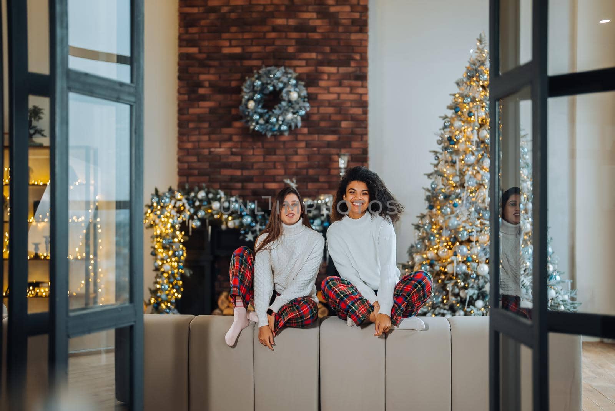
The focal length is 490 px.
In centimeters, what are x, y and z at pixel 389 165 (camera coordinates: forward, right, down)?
(510, 86, -42)

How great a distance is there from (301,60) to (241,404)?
3728mm

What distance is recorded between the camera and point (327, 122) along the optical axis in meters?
5.00

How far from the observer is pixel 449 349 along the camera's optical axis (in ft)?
6.97

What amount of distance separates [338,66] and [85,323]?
4042 millimetres

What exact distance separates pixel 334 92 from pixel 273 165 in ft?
3.22

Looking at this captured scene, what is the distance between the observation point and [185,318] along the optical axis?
7.22 feet

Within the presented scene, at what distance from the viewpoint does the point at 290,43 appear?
4992mm

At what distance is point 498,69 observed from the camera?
160cm

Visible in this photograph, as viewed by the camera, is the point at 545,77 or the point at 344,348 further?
the point at 344,348

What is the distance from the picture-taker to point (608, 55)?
53.8 inches

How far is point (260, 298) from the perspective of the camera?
7.21 ft

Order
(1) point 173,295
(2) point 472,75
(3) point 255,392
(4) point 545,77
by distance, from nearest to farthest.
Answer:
(4) point 545,77 < (3) point 255,392 < (2) point 472,75 < (1) point 173,295

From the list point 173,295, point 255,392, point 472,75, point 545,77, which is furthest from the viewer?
point 173,295

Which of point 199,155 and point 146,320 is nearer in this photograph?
point 146,320

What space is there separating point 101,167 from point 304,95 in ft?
11.3

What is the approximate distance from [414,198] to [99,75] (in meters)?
3.94

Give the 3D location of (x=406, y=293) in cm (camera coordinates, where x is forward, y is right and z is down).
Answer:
(219, 44, 40)

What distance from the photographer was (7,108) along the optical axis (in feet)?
5.41

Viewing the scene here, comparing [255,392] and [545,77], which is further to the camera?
[255,392]

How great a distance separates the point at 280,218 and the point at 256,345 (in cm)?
61

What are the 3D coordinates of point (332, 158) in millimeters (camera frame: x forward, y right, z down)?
(4992, 259, -482)

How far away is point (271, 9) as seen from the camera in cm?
500
